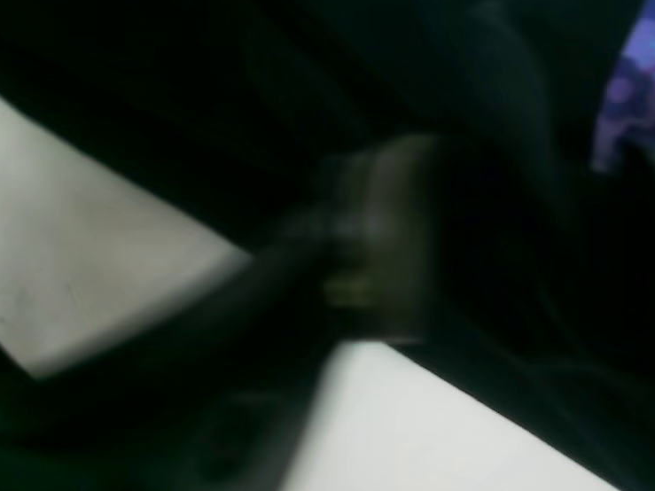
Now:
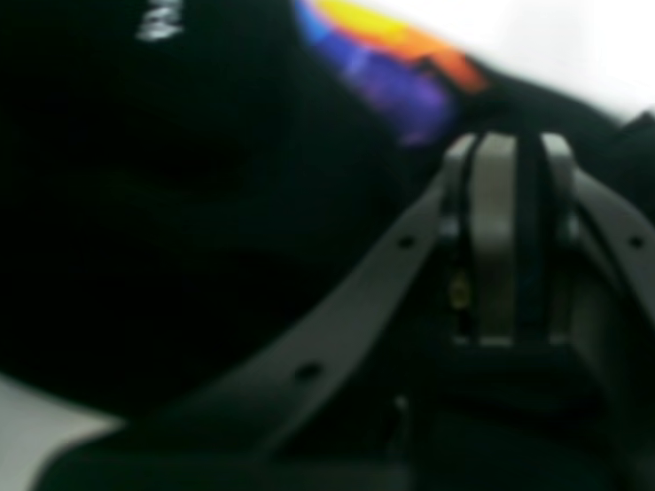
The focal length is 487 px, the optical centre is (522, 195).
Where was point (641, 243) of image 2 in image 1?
on the gripper
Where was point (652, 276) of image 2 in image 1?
on the gripper
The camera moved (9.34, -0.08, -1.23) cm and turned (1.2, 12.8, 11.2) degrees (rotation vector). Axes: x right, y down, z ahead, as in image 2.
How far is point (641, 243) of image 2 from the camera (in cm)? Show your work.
Match in image 1: it moves with the camera, so can't triangulate
Estimated depth ~ 8.4 cm
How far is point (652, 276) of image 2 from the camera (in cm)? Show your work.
Match in image 1: it moves with the camera, so can't triangulate
Estimated depth ~ 7.5 cm
